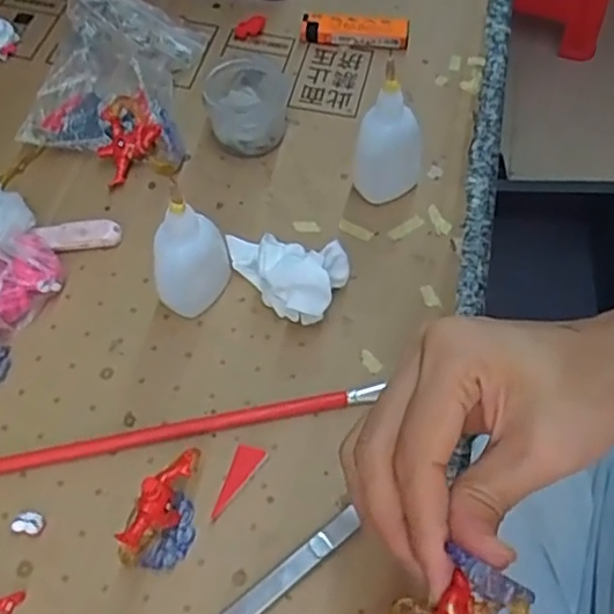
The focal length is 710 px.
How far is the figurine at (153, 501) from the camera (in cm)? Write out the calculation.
Edges: (199, 449), (140, 564)
Actual size ≈ 5.9 cm
Apparent size = √((199 - 140)² + (564 - 449)²) = 129 px
Distance = focal length × actual size / apparent size = 710 × 5.9 / 129 = 32.5 cm
